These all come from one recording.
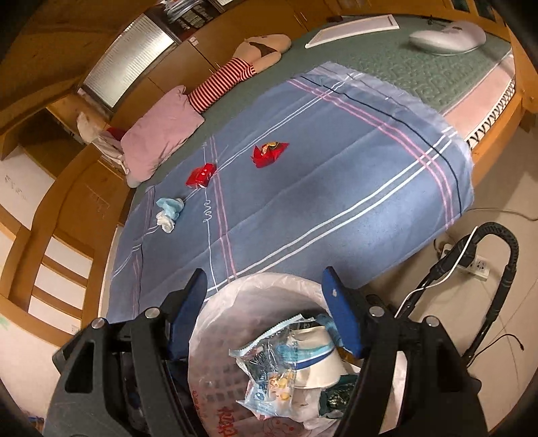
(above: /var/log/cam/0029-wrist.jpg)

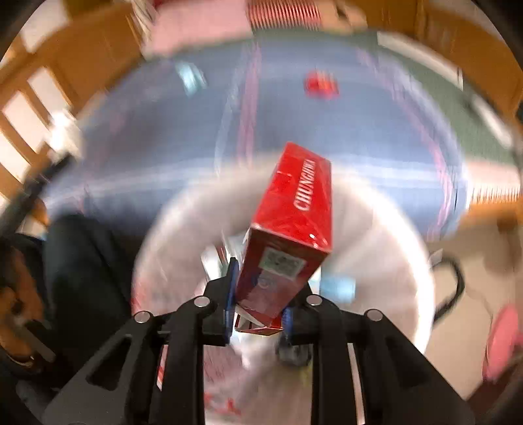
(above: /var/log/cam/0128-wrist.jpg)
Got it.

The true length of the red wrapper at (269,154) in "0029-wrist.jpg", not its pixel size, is 2.5 inches.
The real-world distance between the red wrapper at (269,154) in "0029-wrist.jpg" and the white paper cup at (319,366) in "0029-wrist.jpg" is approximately 13.7 inches.
